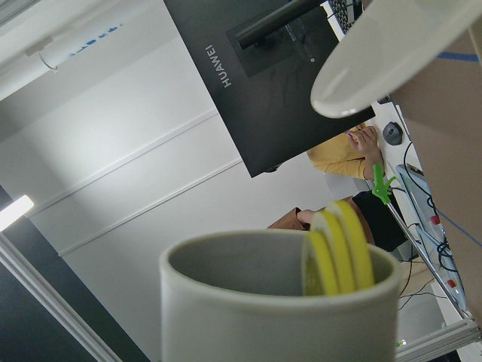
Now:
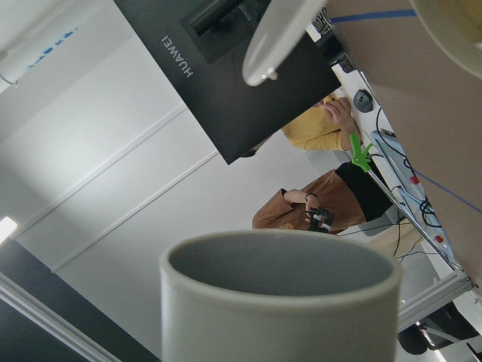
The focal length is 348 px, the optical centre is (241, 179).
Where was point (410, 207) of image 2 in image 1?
[426, 246]
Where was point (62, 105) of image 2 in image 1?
[95, 96]
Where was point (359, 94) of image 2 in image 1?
[390, 126]
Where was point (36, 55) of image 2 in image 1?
[79, 45]
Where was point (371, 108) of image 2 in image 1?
[400, 142]
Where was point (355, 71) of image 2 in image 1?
[390, 103]
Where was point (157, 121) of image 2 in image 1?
[183, 124]
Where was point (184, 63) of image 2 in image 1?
[224, 73]
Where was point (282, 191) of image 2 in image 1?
[297, 209]
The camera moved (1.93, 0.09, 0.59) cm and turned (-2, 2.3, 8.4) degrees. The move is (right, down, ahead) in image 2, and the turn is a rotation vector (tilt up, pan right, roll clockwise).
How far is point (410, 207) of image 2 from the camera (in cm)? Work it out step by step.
Match in image 1: (426, 246)
Lens distortion: small
Corrected for the turn = (426, 246) rotated by (2, -2.3, -8.4) degrees = (414, 206)
Disparity in x = 414 − 410 = 4 px, too small to triangulate
Depth by eye ≈ 137.3 cm
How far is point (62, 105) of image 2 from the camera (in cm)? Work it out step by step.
Match in image 1: (95, 96)
Lens distortion: small
Corrected for the turn = (95, 96) rotated by (2, -2.3, -8.4) degrees = (65, 105)
Disparity in x = 65 − 62 = 3 px, too small to triangulate
Depth by eye ≈ 248.3 cm
